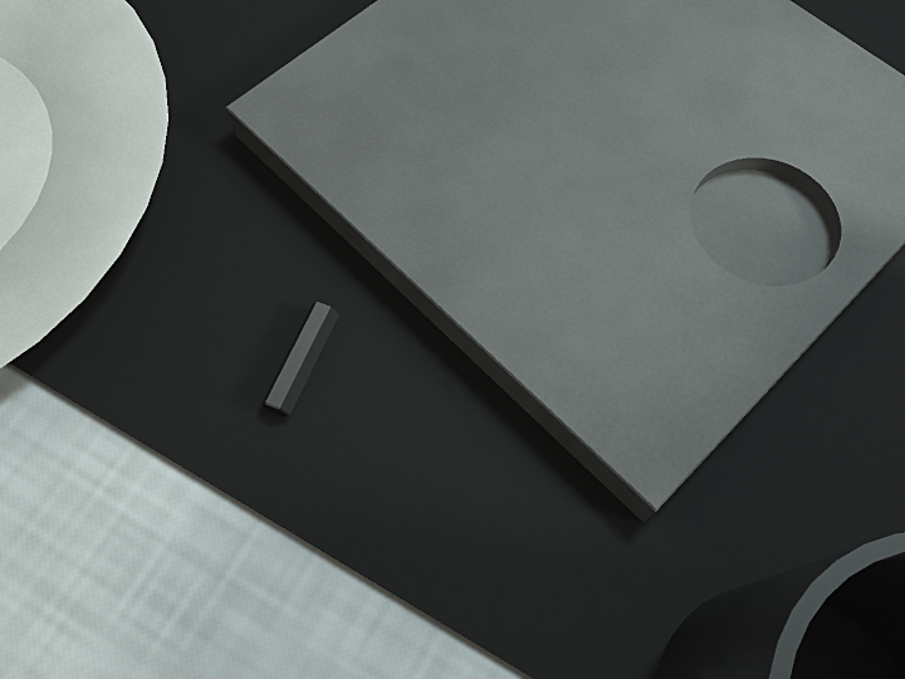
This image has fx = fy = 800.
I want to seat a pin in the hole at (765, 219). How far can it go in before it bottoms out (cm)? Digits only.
0.6
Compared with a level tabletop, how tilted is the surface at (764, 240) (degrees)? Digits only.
0
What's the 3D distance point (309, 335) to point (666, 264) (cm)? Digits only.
10.1
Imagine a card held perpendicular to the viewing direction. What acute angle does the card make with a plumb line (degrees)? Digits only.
67
